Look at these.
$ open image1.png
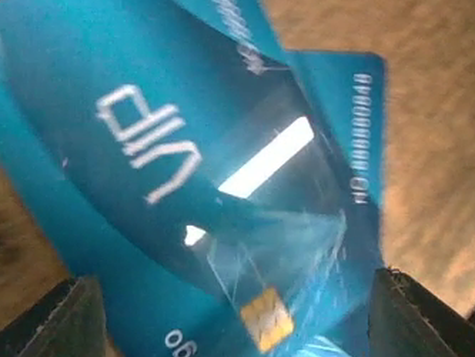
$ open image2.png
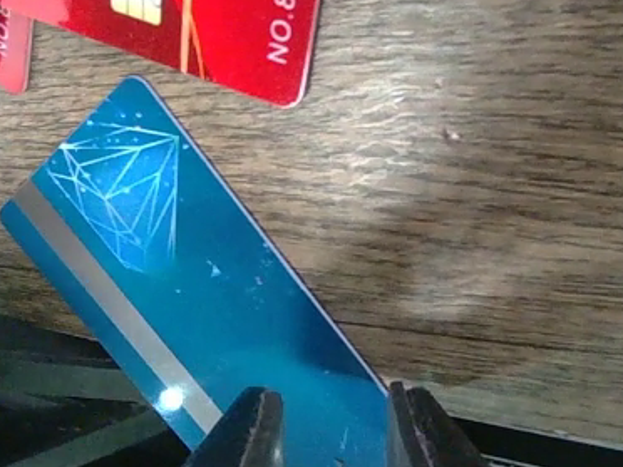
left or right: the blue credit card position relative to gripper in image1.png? left
